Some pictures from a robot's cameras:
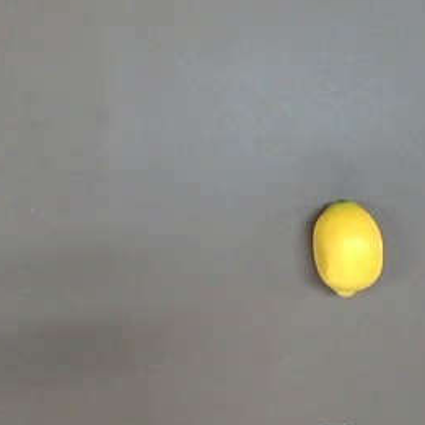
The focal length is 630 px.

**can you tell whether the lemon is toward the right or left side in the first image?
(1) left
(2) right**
2

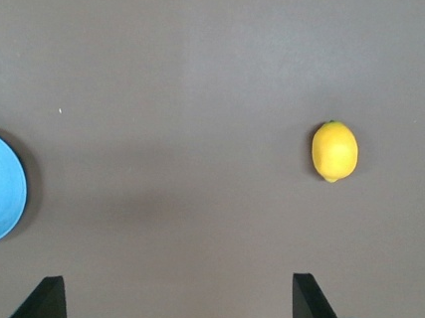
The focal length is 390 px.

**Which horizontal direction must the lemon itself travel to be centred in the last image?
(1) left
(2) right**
1

